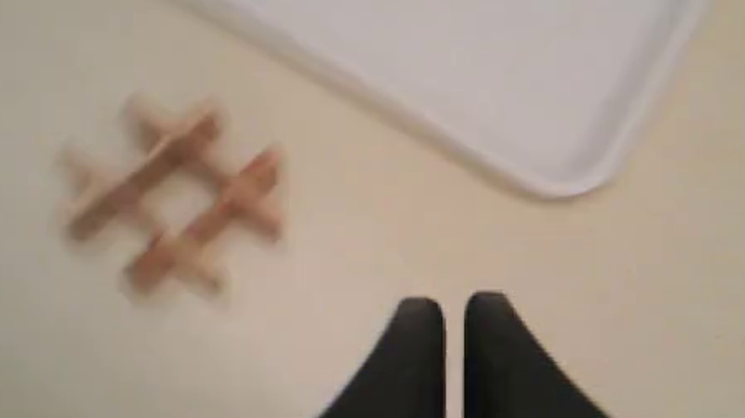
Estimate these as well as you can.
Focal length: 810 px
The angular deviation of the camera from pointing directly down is 25 degrees.
